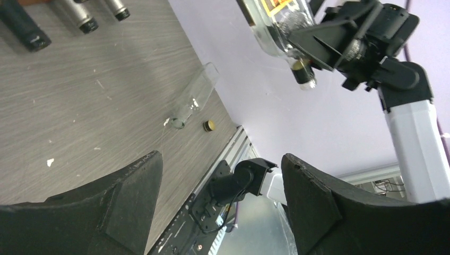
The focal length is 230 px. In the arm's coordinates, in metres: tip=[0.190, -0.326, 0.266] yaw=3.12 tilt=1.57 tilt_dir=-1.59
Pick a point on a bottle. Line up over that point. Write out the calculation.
Bottle: pixel (191, 101)
Going straight down, the gripper lands at: (46, 226)
Gap right in the picture: about 0.145 m
Gap up in the picture: about 0.297 m
Picture right, in the arm's axes = (cos(yaw), sin(yaw)) = (cos(3.12), sin(3.12)) = (-1.000, 0.022)
Picture up, in the arm's axes = (-sin(yaw), cos(yaw)) = (-0.022, -1.000)
Move = gap right * picture right + gap up * picture up = 0.145 * (-1.000, 0.022) + 0.297 * (-0.022, -1.000) = (-0.152, -0.294) m
New position = tip + move = (0.190, -0.326) + (-0.152, -0.294) = (0.038, -0.620) m
Distance to move = sqrt((-0.152)^2 + (-0.294)^2) = 0.331 m
Already lined up (within 0.02 m)? 0.331 >= 0.02, so no
